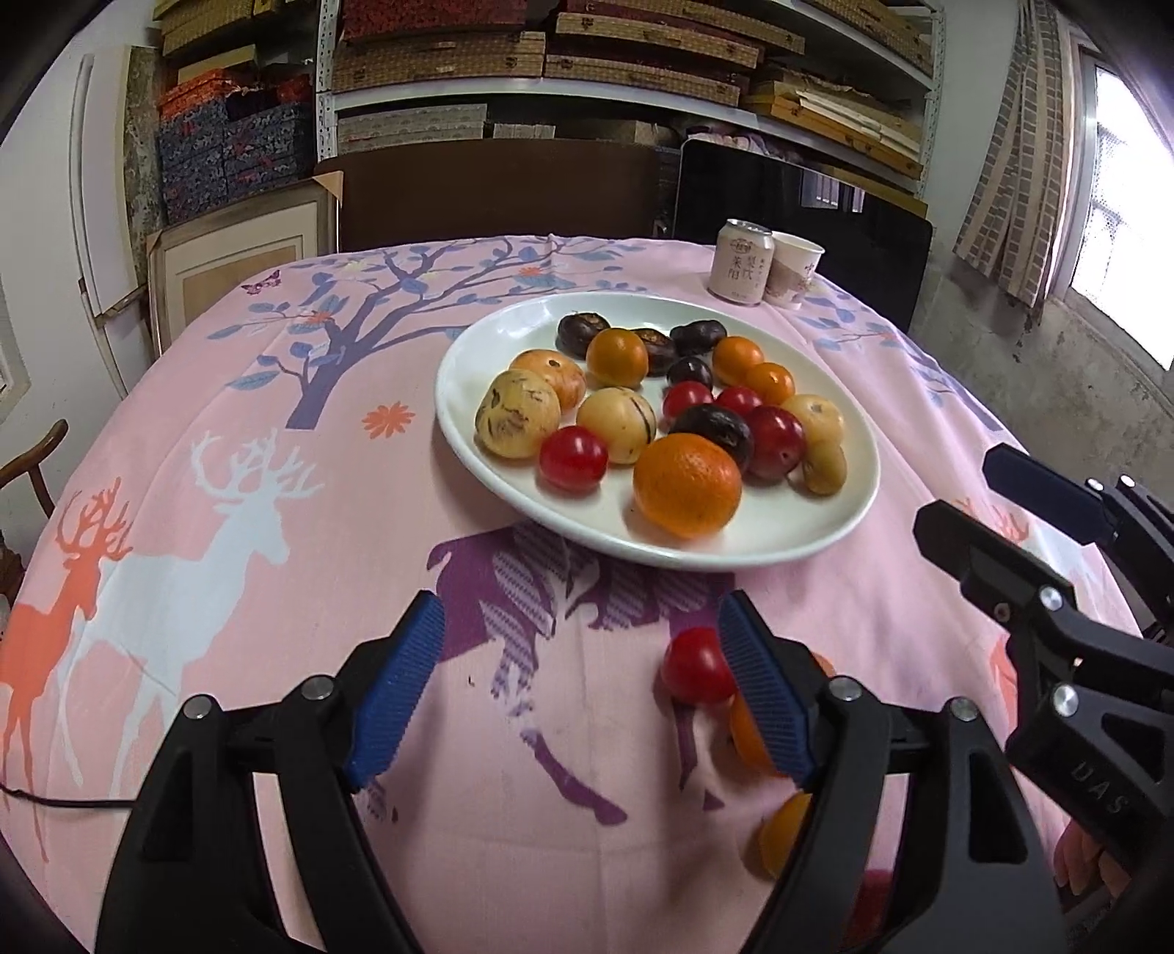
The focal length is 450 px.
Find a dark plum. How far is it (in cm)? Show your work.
Position in the image: (715, 434)
Edge pixels: (683, 413), (753, 450)
Span in pixels = sqrt((753 - 683)**2 + (450 - 413)**2) = 79 px
Physical span ~ 3.7 cm
Depth = focal length * physical span / span in pixels = 450 * 3.7 / 79 = 21.1 cm
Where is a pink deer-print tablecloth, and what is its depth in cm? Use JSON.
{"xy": [219, 456], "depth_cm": 21.0}
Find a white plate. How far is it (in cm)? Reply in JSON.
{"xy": [843, 505], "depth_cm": 20.0}
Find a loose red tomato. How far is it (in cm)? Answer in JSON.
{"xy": [694, 666], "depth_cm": 14.0}
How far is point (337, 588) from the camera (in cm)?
17.0
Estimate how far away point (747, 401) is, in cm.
24.0
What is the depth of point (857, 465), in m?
0.22
